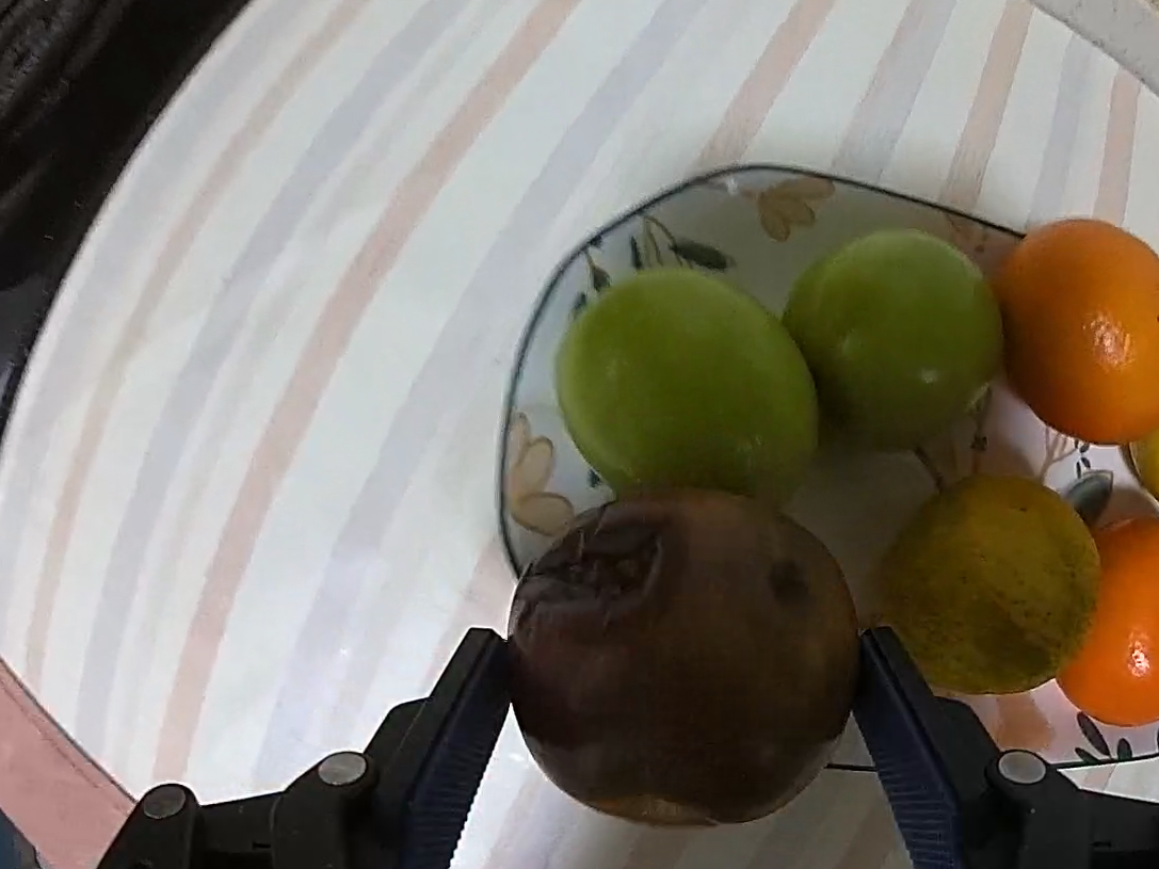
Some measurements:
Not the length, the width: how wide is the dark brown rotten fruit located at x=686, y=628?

5.4 cm

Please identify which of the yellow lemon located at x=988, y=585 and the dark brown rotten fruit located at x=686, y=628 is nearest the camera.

the dark brown rotten fruit

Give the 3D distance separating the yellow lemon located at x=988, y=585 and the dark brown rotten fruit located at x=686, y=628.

7.4 cm

